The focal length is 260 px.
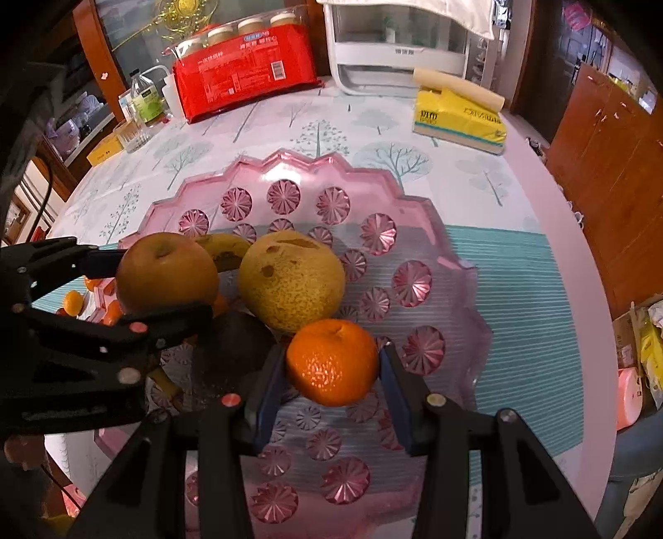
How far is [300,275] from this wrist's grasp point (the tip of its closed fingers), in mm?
45

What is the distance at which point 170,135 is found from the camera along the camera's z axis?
1.320 ft

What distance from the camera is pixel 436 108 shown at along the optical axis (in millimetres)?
257

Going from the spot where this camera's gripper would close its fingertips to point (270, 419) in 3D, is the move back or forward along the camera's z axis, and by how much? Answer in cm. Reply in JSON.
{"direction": "back", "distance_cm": 5.2}

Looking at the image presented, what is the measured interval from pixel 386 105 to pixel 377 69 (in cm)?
7.6

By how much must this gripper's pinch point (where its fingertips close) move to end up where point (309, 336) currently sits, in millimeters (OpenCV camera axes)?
(-11, -14, -20)

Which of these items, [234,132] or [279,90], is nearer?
[234,132]

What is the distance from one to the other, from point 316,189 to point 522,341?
8.34 inches

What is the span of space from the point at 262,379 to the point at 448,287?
0.347ft

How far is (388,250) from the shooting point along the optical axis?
166 mm

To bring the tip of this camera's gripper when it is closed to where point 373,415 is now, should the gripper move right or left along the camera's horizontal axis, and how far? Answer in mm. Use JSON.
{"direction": "right", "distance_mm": 22}

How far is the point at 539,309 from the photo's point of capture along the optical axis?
0.573 feet

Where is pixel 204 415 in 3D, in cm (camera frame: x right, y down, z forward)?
(-4.1, 4.1, 6.5)

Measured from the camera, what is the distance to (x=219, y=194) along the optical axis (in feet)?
0.630

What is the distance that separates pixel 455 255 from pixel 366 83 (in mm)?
418

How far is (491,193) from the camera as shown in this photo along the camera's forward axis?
241 mm

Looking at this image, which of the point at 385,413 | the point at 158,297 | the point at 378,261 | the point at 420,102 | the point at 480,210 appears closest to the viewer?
the point at 158,297

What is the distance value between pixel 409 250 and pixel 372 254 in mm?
28

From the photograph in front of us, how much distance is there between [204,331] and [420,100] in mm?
370

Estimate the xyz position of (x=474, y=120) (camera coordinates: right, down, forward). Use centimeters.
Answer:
(19.0, -21.9, 24.6)

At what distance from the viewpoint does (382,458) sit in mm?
106

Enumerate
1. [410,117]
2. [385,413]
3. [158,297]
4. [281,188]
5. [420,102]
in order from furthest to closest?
1. [410,117]
2. [420,102]
3. [281,188]
4. [385,413]
5. [158,297]

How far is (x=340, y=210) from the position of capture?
18.4cm

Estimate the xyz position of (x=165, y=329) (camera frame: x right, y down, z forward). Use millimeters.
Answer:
(-72, 19, 91)

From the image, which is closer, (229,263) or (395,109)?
(229,263)

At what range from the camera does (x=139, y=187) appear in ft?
1.040
